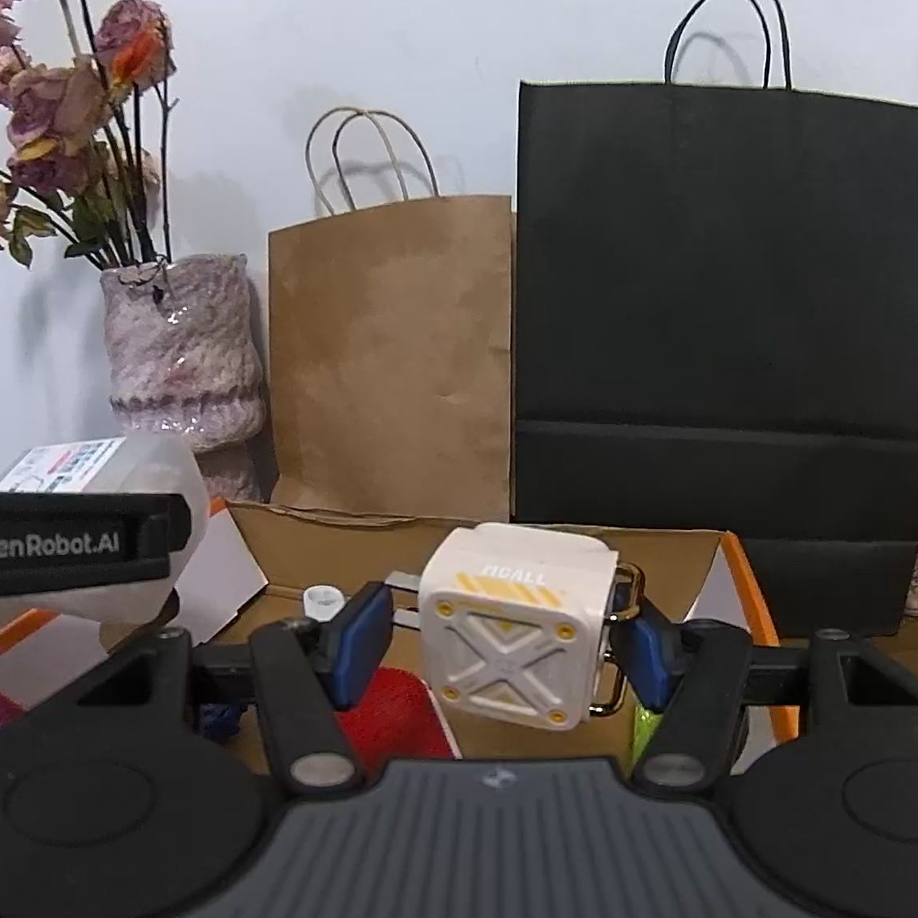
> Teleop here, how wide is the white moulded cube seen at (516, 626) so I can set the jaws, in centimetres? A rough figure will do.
4 cm.
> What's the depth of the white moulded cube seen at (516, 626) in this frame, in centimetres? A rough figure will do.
12 cm.
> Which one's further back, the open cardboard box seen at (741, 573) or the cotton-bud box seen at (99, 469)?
The open cardboard box.
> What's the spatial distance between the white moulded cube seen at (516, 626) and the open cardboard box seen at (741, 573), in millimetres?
191 mm.
